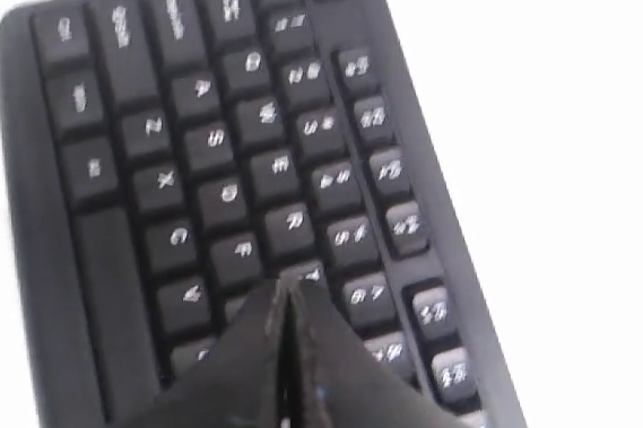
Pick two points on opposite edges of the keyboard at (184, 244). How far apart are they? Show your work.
Physical size ≈ 14.3 cm
Opposite edges: (18, 274), (448, 197)
Size in the image = √((448 - 18)² + (274 - 197)²) = 437 px
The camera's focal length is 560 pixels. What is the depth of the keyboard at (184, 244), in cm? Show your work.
Depth = focal length × physical size / size in the image = 560 × 14.3 / 437 = 18.3 cm
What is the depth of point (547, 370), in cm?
20.0
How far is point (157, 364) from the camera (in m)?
0.171
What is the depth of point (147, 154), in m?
0.184
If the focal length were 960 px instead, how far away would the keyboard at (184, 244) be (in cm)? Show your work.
Depth = focal length × physical size / size in the image = 960 × 14.3 / 437 = 31.4 cm
